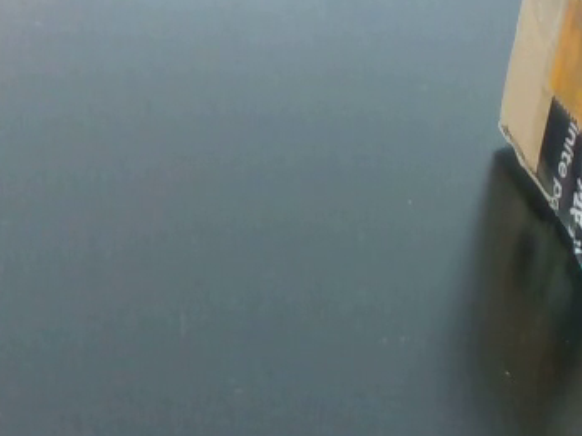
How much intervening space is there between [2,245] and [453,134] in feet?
0.602

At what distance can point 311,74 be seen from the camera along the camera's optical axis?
45.1cm

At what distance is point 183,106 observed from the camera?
422mm

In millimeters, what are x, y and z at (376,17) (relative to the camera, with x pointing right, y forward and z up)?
(42, 503, 97)

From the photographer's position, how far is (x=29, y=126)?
15.78 inches

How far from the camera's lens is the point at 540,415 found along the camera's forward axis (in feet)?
0.966

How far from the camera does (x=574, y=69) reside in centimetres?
34.9

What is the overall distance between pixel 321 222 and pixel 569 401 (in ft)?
0.367

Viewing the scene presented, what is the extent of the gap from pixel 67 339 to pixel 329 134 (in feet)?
0.490

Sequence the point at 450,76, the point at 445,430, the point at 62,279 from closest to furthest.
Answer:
the point at 445,430 → the point at 62,279 → the point at 450,76

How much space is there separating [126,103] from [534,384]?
0.675ft

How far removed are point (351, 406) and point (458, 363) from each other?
0.040 meters

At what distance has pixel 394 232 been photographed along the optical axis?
1.191 feet

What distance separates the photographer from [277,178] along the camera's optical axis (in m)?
0.385

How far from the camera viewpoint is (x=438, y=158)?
1.325 ft

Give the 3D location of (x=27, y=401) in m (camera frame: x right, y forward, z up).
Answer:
(-0.073, 0.289, -0.051)

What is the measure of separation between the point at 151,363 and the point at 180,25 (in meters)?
0.219

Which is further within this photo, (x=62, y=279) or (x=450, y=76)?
(x=450, y=76)

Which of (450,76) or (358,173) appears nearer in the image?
(358,173)

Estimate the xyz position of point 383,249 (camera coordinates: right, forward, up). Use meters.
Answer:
(0.032, 0.354, -0.011)

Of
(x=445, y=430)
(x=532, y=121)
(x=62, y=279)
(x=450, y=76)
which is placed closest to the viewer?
(x=445, y=430)

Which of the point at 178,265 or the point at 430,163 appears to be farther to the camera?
the point at 430,163

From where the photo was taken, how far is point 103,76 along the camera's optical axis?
1.433 feet
